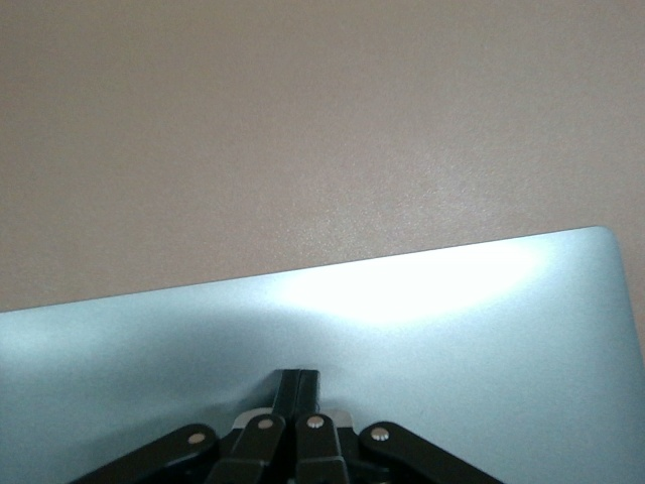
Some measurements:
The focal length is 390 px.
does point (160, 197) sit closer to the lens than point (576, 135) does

Yep

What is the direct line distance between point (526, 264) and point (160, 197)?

7.0 inches

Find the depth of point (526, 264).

7.6 inches

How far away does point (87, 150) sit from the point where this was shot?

6.9 inches

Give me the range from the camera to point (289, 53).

7.6 inches

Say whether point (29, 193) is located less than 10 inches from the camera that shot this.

Yep

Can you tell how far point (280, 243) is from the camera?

7.2 inches

